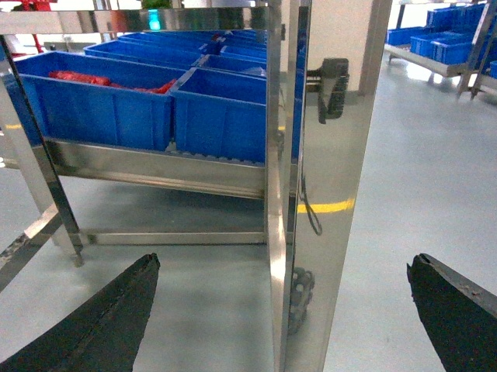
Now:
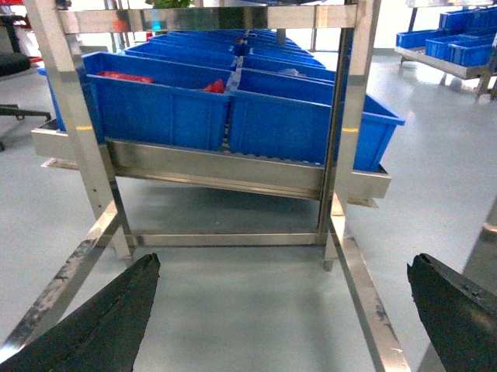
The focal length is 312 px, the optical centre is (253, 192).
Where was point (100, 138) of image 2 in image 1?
[35, 138]
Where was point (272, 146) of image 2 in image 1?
[217, 146]
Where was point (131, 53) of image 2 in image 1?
[90, 53]
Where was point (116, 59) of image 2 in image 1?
[70, 58]
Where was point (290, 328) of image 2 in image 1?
[225, 326]
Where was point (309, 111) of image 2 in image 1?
[252, 111]
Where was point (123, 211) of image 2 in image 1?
[67, 210]
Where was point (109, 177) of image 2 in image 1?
[46, 177]
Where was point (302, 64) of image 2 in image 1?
hidden
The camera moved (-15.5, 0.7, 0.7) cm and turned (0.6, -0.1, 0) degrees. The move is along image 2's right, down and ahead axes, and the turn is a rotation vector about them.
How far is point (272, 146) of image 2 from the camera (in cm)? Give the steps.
Same point in image 1: (217, 146)
Lens distortion: small
Without the rotation = (217, 146) rotated by (-0.6, 0.1, 0) degrees = (218, 149)
Shift in x = 218 − 272 = -54 px
Pixels from centre = 218 − 253 = -35 px
Depth = (focal length × move right − pixels from centre × move ahead) / shift = (312 × (-15.5) − (-35) × 0.7) / (-54) = (-4836 − (-24.5)) / (-54) = -4811.5 / (-54) = 89.1 cm
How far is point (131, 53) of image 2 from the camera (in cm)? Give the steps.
Same point in image 1: (90, 53)
Lens distortion: small
Without the rotation = (90, 53) rotated by (-0.6, 0.1, 0) degrees = (91, 57)
Shift in x = 91 − 131 = -40 px
Pixels from centre = 91 − 253 = -162 px
Depth = (focal length × move right − pixels from centre × move ahead) / shift = (312 × (-15.5) − (-162) × 0.7) / (-40) = (-4836 − (-113.4)) / (-40) = -4722.6 / (-40) = 118.1 cm
